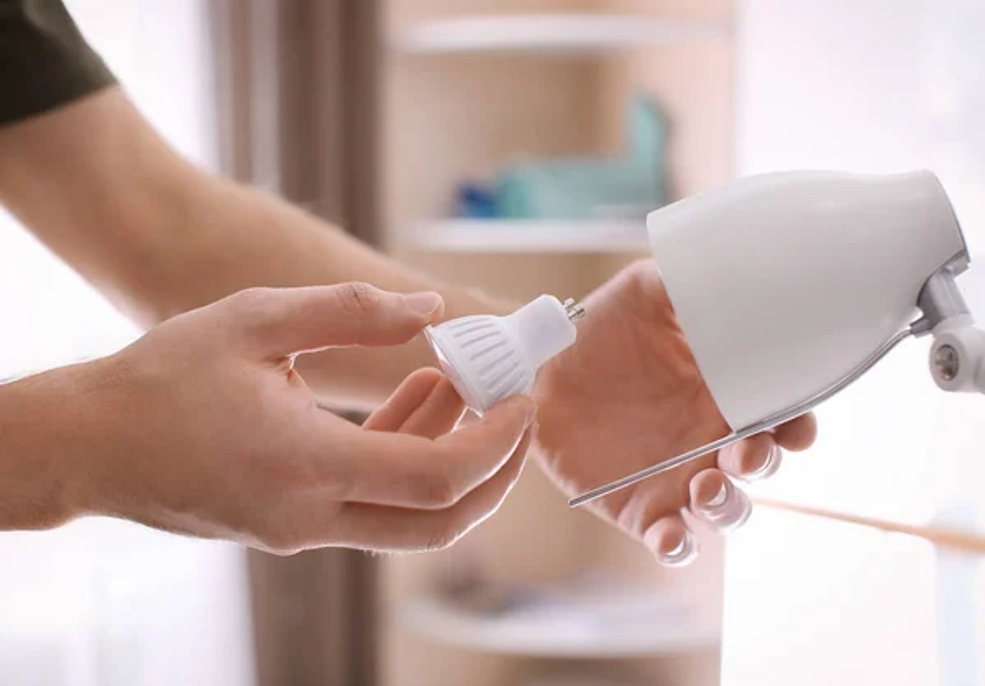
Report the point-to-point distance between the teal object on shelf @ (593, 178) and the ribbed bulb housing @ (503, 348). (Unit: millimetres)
1225

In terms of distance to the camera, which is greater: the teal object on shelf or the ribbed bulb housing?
teal object on shelf

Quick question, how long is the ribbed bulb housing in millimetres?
56

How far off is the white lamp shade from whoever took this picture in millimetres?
631

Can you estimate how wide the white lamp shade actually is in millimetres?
78

